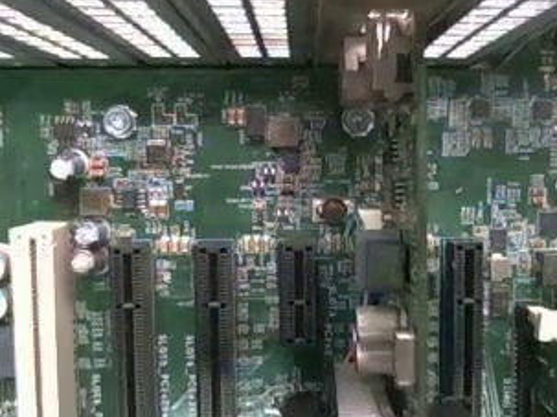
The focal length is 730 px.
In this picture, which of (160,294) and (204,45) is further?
(160,294)

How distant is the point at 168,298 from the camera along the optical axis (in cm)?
18.3

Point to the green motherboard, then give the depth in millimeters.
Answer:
(247,182), 181 millimeters

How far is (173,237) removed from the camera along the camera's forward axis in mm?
182

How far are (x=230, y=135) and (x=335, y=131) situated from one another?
1.02 inches

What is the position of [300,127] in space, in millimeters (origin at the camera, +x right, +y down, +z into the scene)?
(6, -20, 180)

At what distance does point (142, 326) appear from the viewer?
182mm

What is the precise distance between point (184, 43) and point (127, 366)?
8.4 cm

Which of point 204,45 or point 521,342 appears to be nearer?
point 204,45

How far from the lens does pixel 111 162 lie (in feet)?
0.597

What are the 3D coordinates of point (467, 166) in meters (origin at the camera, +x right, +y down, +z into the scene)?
(0.048, -0.011, 0.179)

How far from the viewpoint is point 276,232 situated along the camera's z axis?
182mm

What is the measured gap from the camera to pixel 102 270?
18.2 centimetres

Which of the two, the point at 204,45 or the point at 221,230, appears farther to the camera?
the point at 221,230

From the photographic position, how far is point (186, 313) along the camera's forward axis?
0.184 metres

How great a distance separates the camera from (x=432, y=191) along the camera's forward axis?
180 mm

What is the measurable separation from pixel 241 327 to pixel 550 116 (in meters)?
0.094

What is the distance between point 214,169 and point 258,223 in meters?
0.017
